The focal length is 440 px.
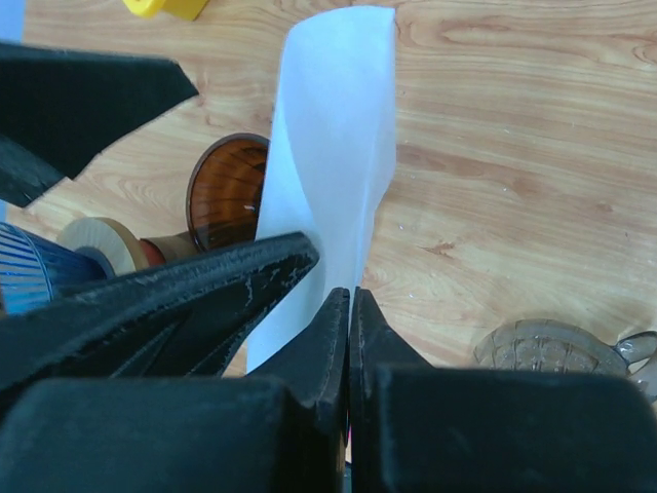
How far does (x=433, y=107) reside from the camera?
32.6 cm

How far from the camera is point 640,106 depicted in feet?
0.861

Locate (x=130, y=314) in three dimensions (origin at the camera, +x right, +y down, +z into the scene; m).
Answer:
(-0.037, 0.013, 0.084)

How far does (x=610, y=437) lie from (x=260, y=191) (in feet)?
1.157

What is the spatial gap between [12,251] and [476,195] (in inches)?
11.50

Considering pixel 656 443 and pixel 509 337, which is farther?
pixel 509 337

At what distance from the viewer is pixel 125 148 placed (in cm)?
49.5

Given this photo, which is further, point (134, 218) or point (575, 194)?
point (134, 218)

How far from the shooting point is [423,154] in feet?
1.090

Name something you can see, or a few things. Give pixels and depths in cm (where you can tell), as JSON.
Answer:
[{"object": "filter", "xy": [335, 144]}, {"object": "amber dripper", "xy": [228, 189], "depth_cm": 35.4}]

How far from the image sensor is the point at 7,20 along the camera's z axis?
1.944 ft

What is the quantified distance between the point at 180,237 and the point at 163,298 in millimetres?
286

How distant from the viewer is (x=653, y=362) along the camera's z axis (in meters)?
0.210

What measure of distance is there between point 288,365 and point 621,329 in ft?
0.912

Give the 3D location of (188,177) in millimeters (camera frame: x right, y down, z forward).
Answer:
(-141, -70, 452)

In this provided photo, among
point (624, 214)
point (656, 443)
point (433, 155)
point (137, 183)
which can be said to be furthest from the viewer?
point (137, 183)

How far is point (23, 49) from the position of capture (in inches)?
5.16

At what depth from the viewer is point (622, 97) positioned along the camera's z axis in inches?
10.50
